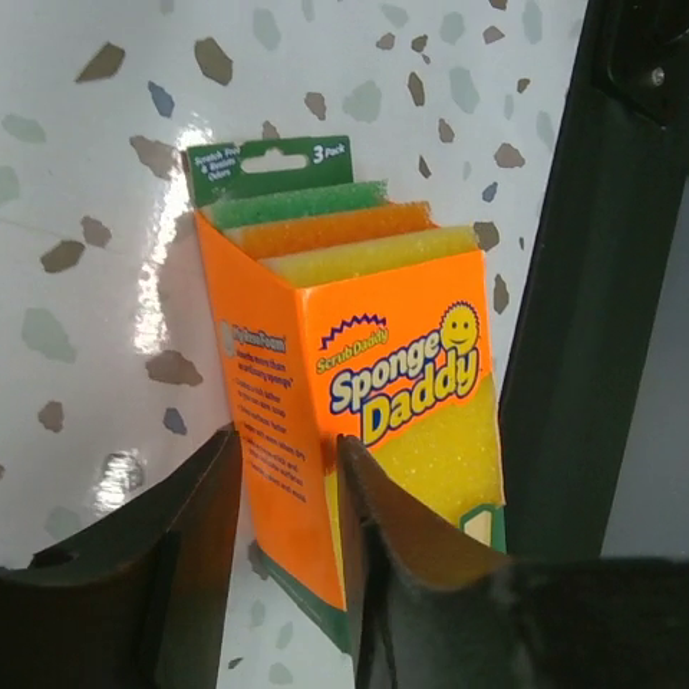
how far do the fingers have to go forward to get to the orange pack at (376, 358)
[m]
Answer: 0.023 m.
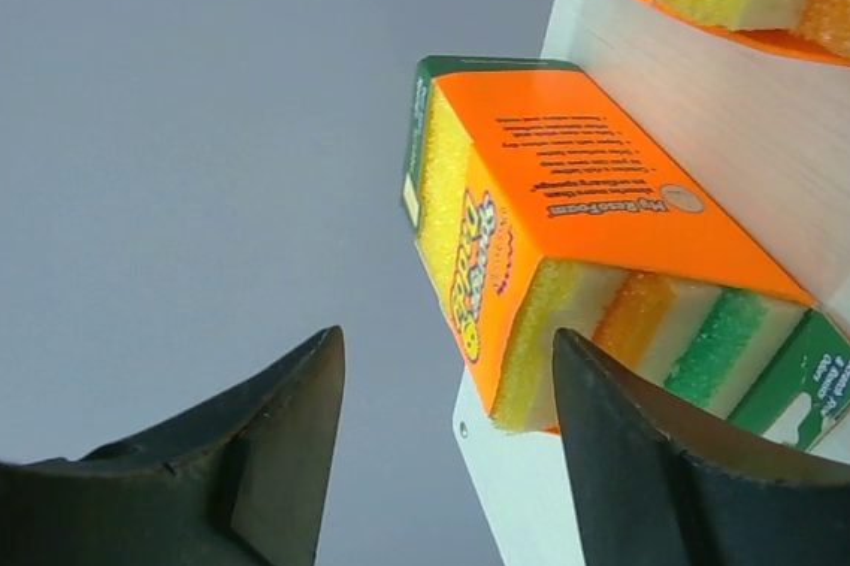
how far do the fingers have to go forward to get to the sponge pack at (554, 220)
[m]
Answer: 0.026 m.
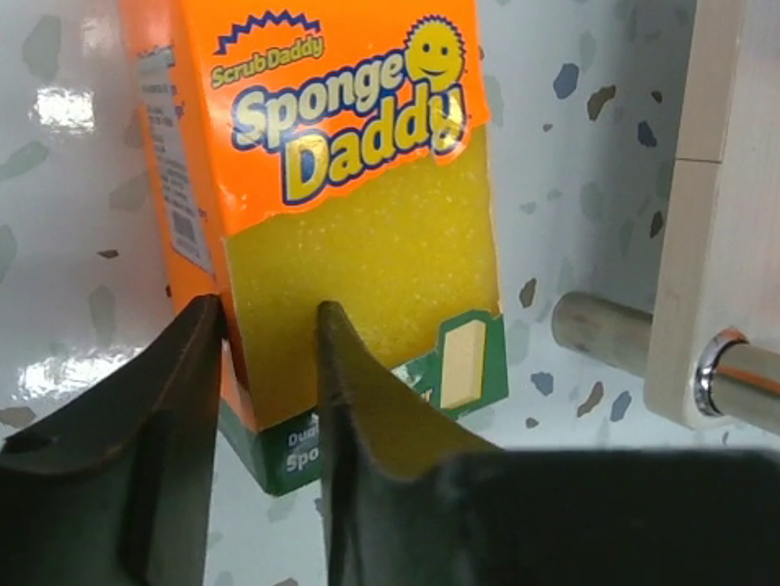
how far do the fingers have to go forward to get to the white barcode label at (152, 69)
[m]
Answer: 0.043 m.
